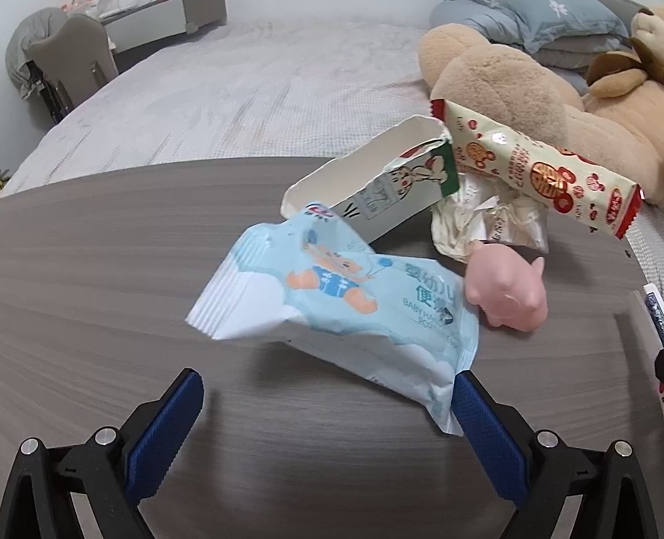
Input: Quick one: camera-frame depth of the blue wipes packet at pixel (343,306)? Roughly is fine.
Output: Estimated at 9 centimetres.
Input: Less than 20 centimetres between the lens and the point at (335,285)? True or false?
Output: True.
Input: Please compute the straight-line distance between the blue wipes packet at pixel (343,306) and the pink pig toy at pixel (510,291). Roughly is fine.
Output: The distance is about 8 centimetres.
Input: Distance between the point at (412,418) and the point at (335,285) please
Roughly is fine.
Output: It comes to 7 centimetres.
